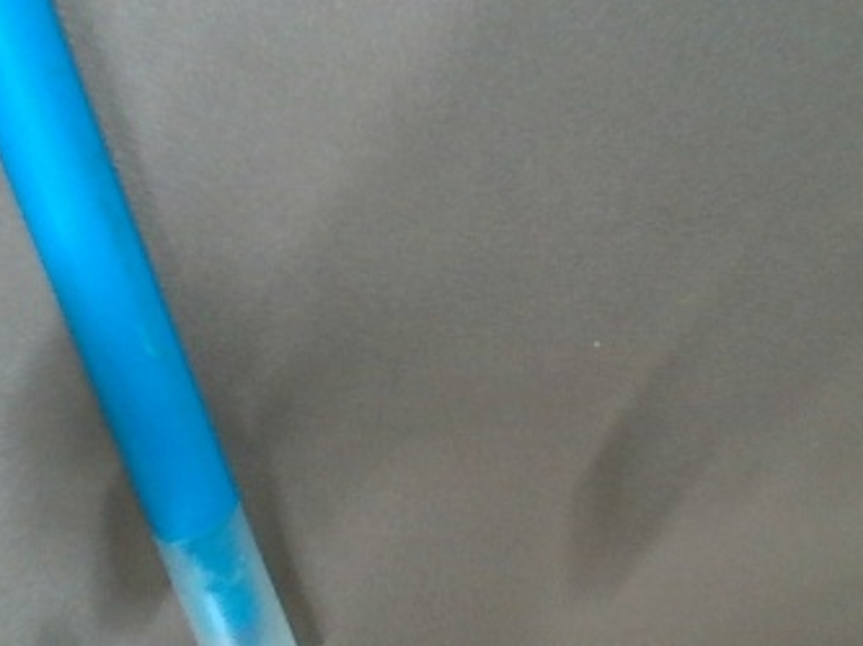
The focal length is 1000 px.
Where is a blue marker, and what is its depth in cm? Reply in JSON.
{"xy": [102, 306], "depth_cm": 15.1}
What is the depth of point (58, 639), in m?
0.17
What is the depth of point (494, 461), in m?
0.17
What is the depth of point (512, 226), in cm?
16.5
